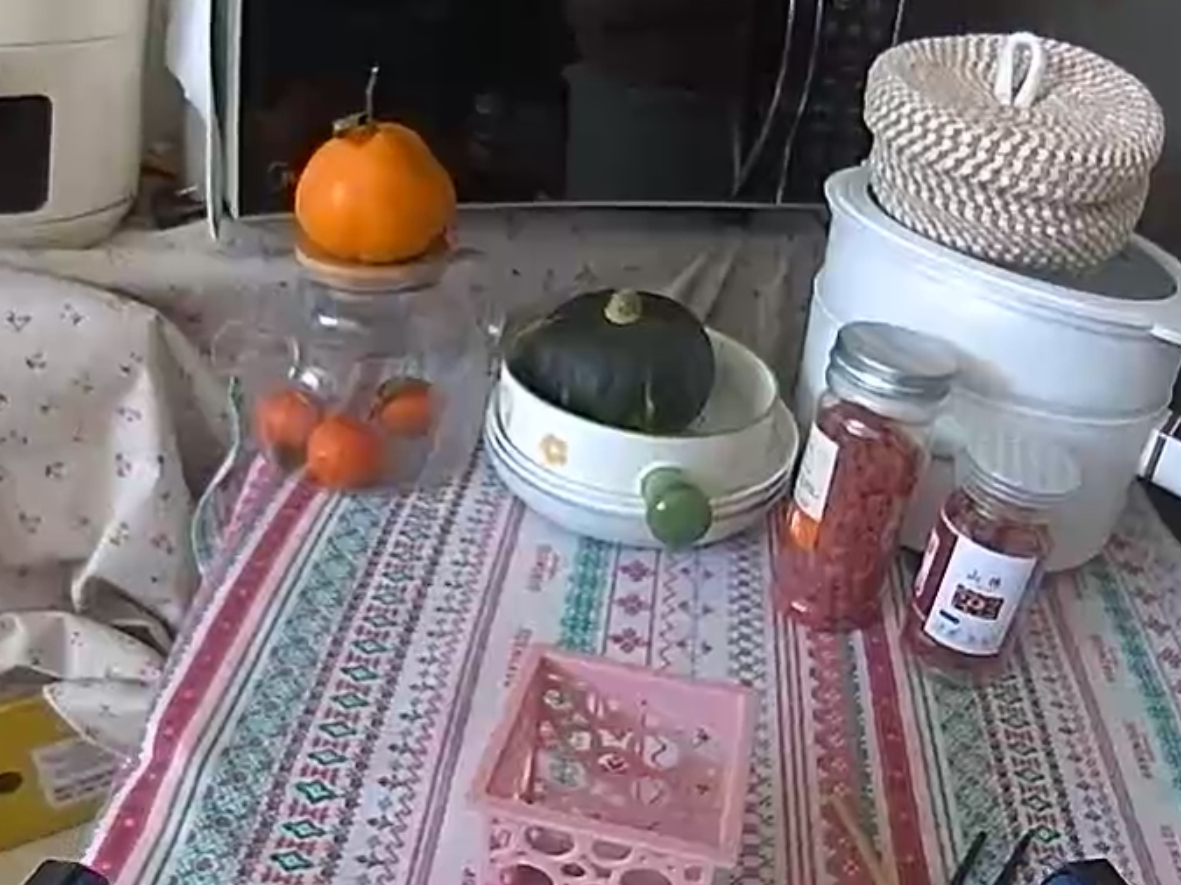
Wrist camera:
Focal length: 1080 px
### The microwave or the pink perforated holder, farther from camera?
I think the microwave.

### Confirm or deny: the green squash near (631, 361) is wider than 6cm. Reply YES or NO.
YES

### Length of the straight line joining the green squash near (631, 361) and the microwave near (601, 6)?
About 25.0cm, straight-line.

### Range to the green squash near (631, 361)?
Around 55.4cm.

